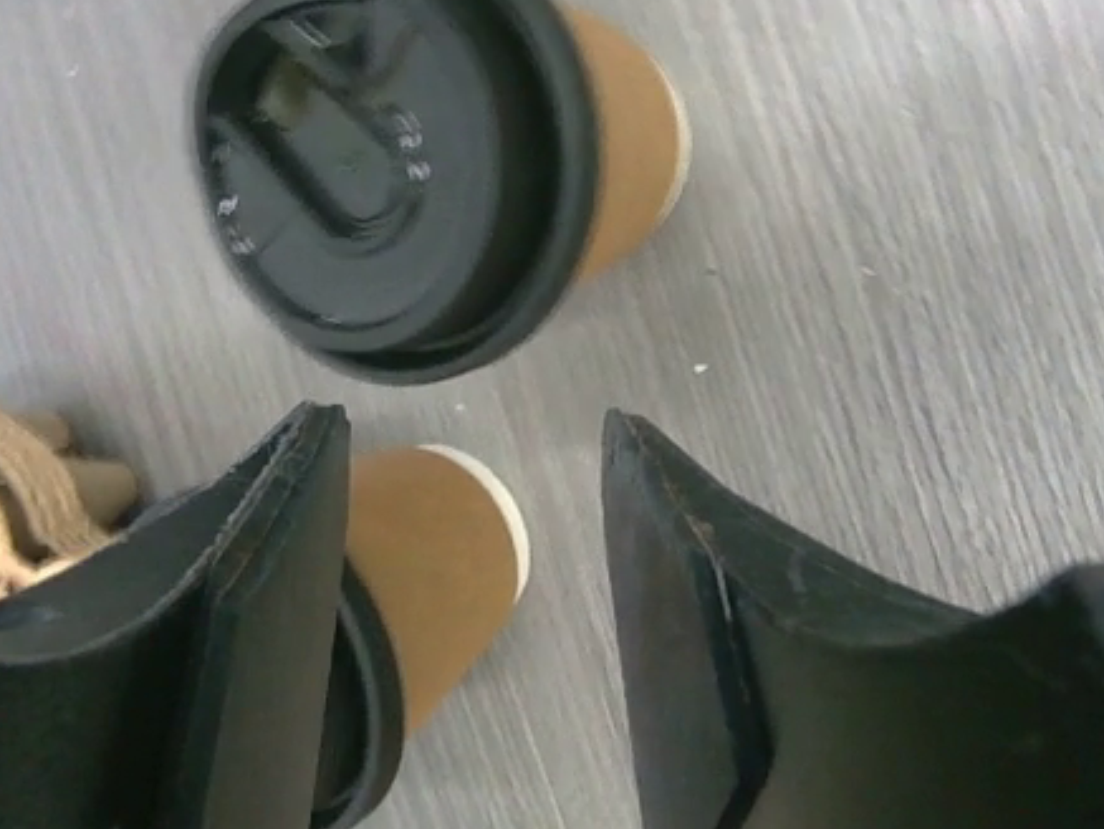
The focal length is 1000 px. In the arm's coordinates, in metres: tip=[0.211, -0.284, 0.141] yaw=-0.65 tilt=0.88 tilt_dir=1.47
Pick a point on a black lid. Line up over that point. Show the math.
Black lid: at (395, 112)
Going straight down, the gripper lands at: (739, 314)
Error right in the picture ~ -0.031 m
Error up in the picture ~ 0.048 m
Picture right, in the arm's axes = (cos(yaw), sin(yaw)) = (cos(-0.65), sin(-0.65)) = (0.796, -0.605)
Picture up, in the arm's axes = (-sin(yaw), cos(yaw)) = (0.605, 0.796)
Move = error right * picture right + error up * picture up = -0.031 * (0.796, -0.605) + 0.048 * (0.605, 0.796) = (0.004, 0.057) m
New position = tip + move = (0.211, -0.284) + (0.004, 0.057) = (0.215, -0.227) m
Length of the move = sqrt(0.004**2 + 0.057**2) = 0.057 m
Lined up already (within 0.02 m)? 0.057 >= 0.02, so no
